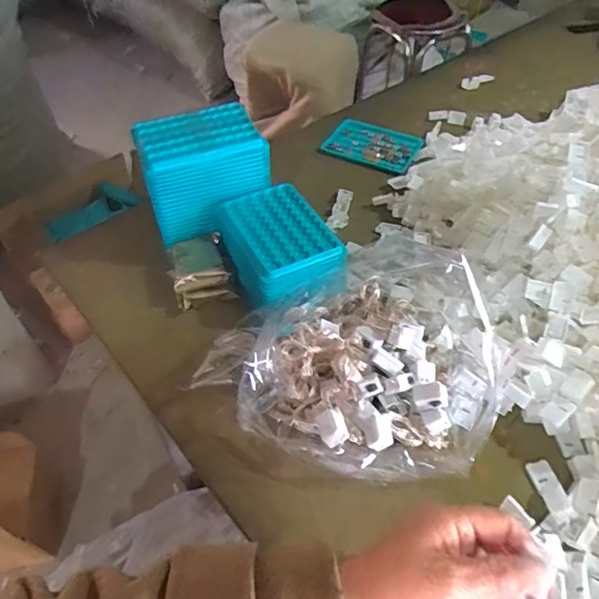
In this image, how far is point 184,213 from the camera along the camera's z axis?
53.8cm

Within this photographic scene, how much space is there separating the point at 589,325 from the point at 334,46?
1.219 m

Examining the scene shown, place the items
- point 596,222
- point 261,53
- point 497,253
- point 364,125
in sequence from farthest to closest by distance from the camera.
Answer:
point 261,53, point 364,125, point 497,253, point 596,222

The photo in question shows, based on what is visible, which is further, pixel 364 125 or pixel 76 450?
pixel 76 450

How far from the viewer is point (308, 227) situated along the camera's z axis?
525mm

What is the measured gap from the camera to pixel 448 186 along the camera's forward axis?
58.1cm

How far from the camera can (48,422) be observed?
3.862ft

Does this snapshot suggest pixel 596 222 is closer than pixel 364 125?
Yes

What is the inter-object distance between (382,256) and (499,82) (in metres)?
0.468

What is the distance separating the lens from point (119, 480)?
1.136 meters

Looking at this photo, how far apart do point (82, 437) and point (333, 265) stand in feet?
3.179

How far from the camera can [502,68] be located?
0.890m

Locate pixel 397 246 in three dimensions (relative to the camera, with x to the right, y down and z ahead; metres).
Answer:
(0.117, -0.064, 0.611)

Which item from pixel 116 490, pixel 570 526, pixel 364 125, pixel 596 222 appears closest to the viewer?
pixel 570 526

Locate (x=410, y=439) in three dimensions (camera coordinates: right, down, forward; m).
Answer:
(0.093, 0.117, 0.429)

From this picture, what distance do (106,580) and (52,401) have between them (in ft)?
3.253

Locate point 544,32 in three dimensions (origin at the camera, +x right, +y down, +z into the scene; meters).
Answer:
(0.473, -0.516, 0.990)

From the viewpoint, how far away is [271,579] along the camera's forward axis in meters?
0.296

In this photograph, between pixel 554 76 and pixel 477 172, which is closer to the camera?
pixel 477 172

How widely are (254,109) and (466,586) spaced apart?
4.793 ft

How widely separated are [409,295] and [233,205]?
0.209 meters

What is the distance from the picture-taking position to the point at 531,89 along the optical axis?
2.775ft

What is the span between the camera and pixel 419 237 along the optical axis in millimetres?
599
